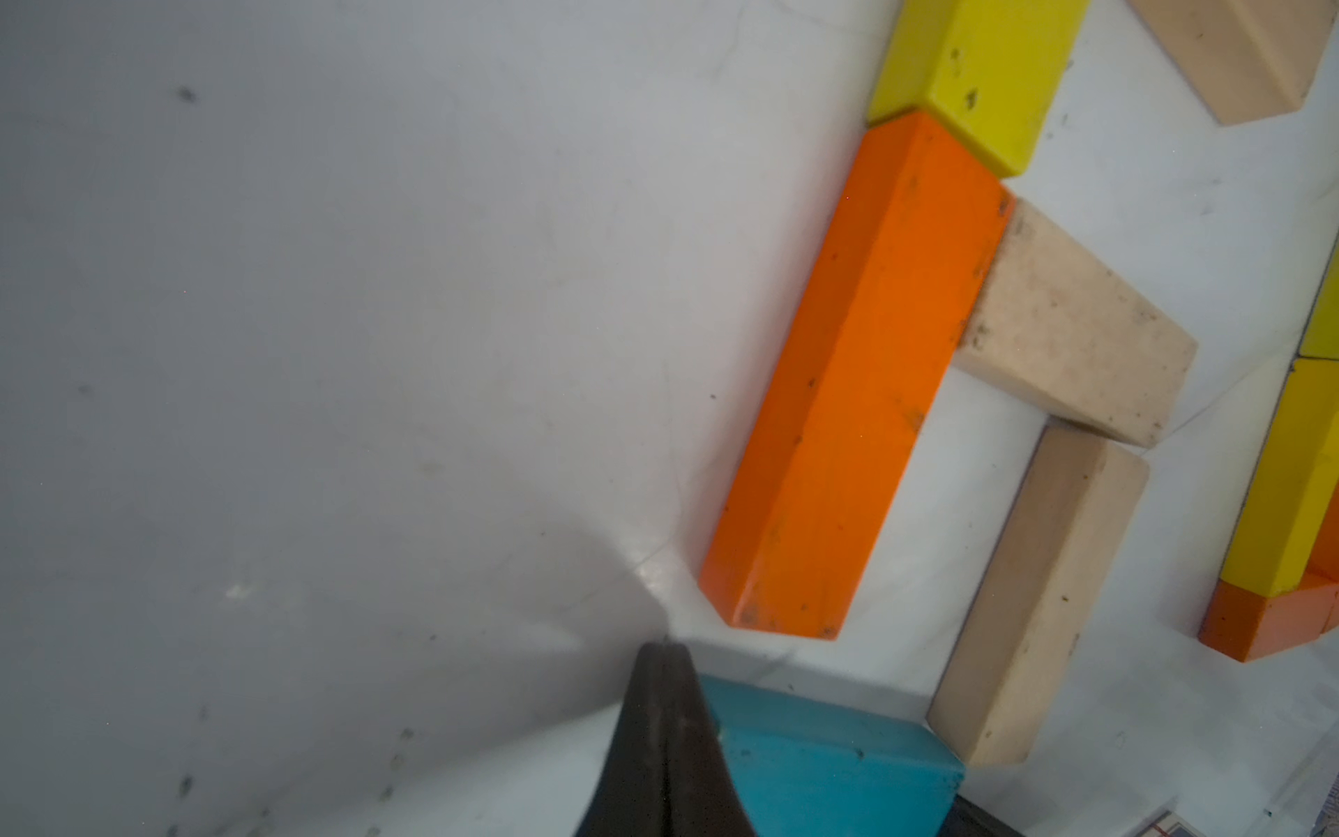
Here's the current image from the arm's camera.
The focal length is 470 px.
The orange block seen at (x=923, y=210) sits 0.079 metres from the camera.
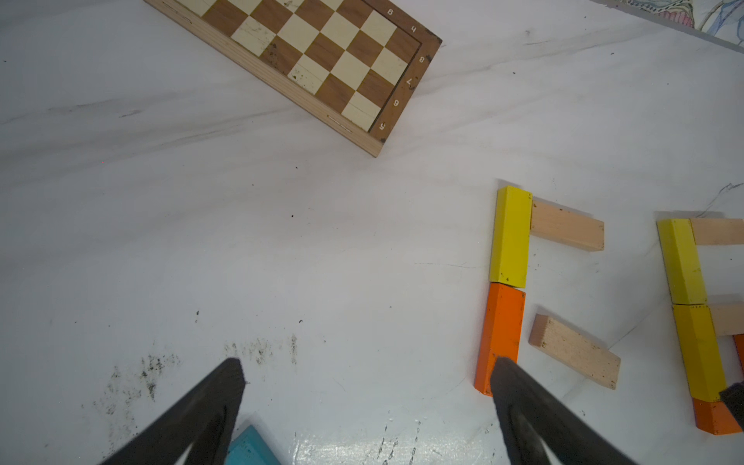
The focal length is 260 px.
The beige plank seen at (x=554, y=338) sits 0.239 metres from the camera.
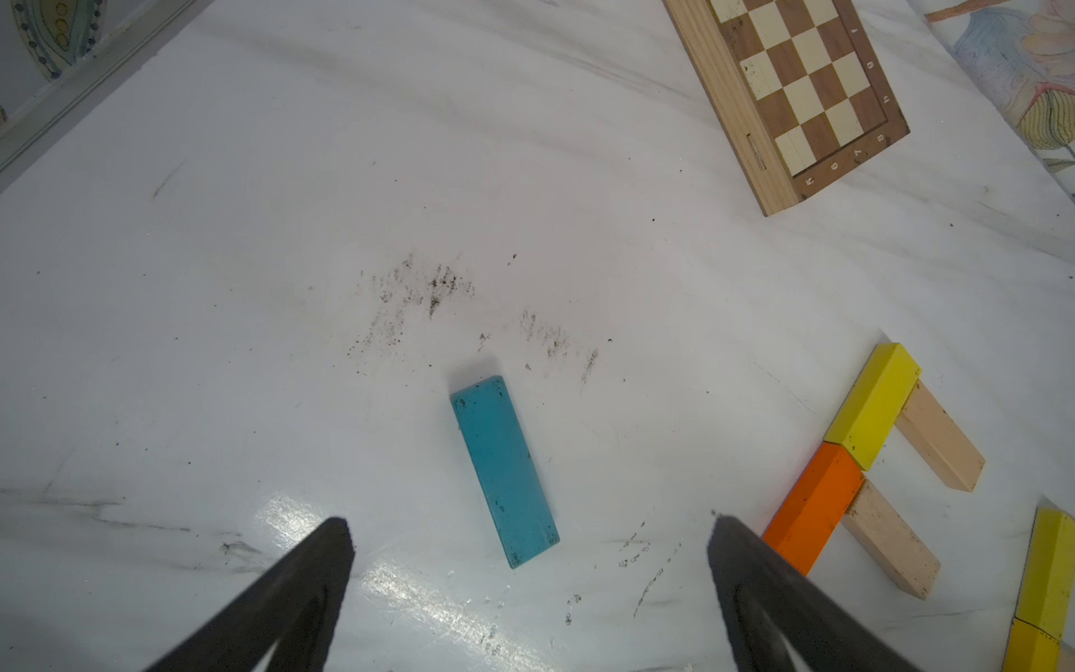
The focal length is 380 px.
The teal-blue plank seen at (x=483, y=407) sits 0.197 metres from the camera.
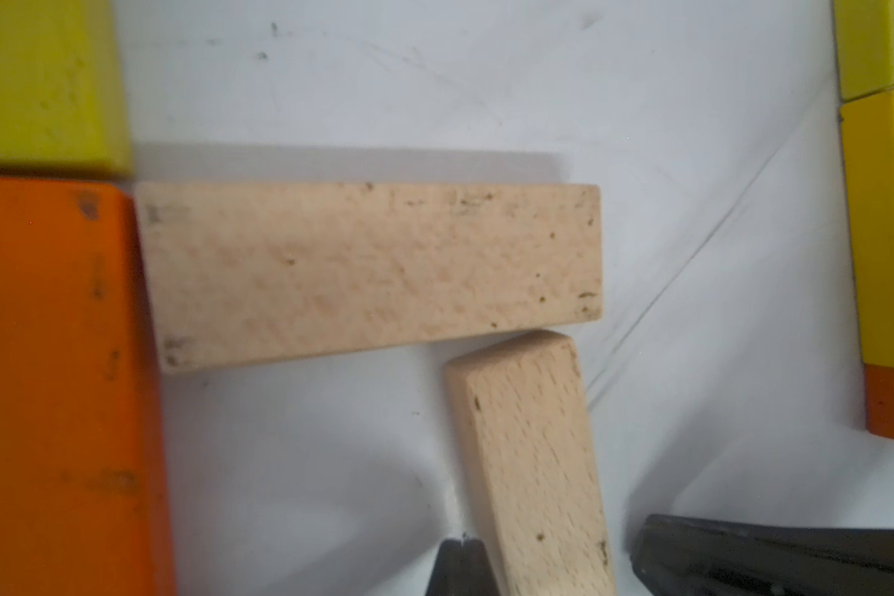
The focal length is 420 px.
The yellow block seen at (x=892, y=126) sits 0.132 metres from the camera.
